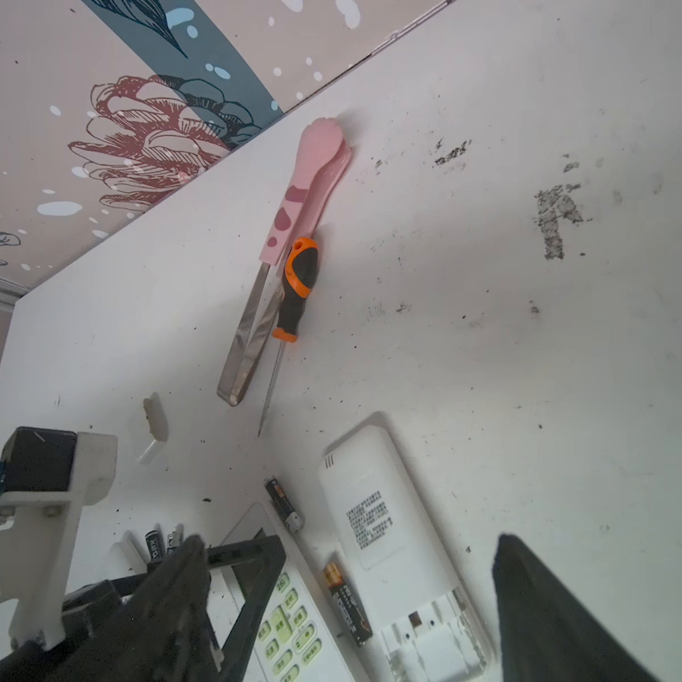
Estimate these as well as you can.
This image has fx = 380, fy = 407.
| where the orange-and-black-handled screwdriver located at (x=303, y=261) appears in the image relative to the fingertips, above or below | above |
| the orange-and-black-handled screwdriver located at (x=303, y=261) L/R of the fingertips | left |
